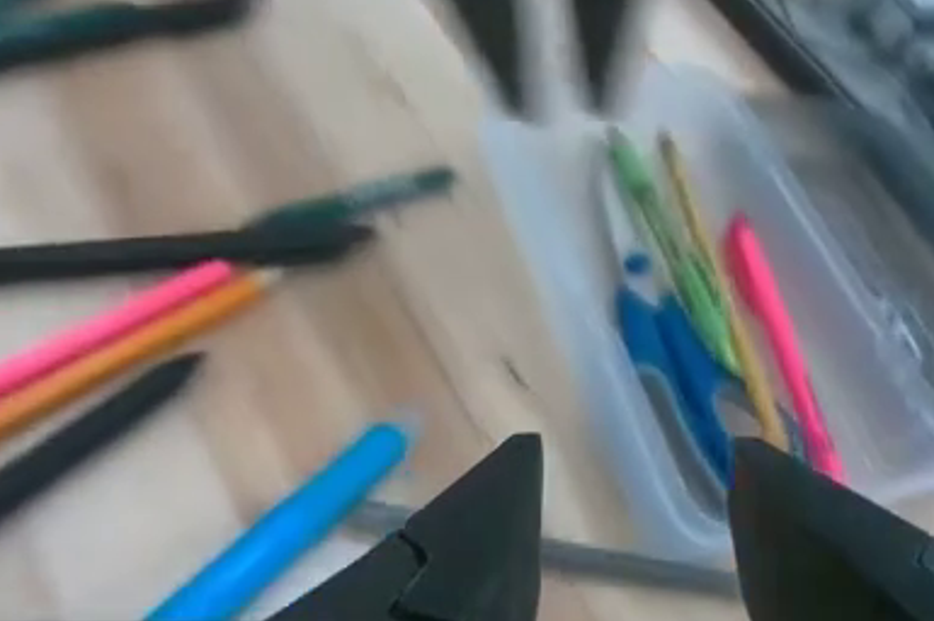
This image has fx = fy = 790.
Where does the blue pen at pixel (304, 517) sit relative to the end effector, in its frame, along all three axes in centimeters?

Left 7.8 centimetres, then down 6.2 centimetres, then forward 7.9 centimetres

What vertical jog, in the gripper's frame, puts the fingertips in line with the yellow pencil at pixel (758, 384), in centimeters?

Down 7.1 centimetres

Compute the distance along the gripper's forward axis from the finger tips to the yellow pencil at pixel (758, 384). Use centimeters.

18.2 centimetres

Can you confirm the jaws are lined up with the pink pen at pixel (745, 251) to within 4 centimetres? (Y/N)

N

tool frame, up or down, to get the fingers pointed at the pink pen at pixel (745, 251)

Down

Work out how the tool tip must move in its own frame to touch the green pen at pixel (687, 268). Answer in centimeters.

Right 4.1 centimetres, then down 3.5 centimetres, then forward 22.1 centimetres

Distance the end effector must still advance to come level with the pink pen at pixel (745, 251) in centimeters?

24.1 centimetres

